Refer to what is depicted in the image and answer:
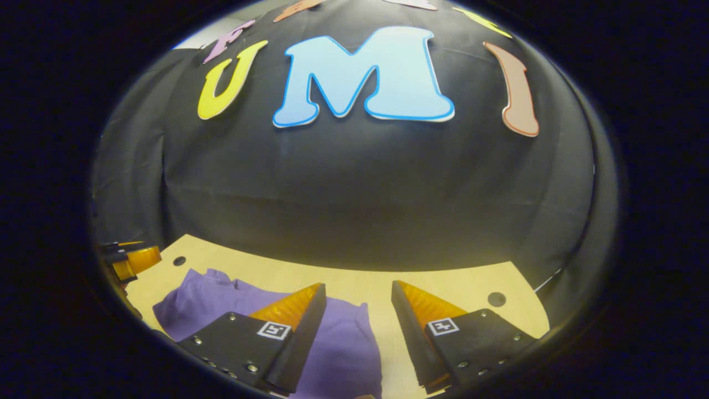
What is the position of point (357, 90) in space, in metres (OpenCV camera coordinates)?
(0.003, -0.222, 0.248)

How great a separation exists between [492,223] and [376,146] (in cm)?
30.5

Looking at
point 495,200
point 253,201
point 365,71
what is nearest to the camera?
point 365,71

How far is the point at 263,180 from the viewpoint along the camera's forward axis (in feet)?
1.16

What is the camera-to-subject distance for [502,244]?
1.020 ft

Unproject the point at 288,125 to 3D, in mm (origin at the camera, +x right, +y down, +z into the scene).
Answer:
(-133, -178, 304)

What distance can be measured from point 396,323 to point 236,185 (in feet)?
1.59

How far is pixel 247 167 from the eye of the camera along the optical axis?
0.35m

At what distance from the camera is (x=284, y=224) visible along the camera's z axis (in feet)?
1.23

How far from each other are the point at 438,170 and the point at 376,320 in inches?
12.23

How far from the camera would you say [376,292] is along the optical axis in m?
0.30

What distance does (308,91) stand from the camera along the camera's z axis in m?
0.27

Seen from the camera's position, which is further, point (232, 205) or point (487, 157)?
point (232, 205)

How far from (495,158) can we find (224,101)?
681mm

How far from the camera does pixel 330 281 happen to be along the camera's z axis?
33.5 centimetres

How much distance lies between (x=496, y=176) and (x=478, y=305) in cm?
29.1

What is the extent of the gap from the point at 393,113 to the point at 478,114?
0.16 meters

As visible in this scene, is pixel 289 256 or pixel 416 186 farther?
pixel 289 256

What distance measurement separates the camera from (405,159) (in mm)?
282

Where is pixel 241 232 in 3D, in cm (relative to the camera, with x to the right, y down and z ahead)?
(-31.7, 8.9, 41.6)

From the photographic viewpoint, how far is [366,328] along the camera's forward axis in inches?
8.79

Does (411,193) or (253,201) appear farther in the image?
(253,201)

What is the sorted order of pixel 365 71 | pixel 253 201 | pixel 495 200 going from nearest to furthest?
pixel 365 71
pixel 495 200
pixel 253 201
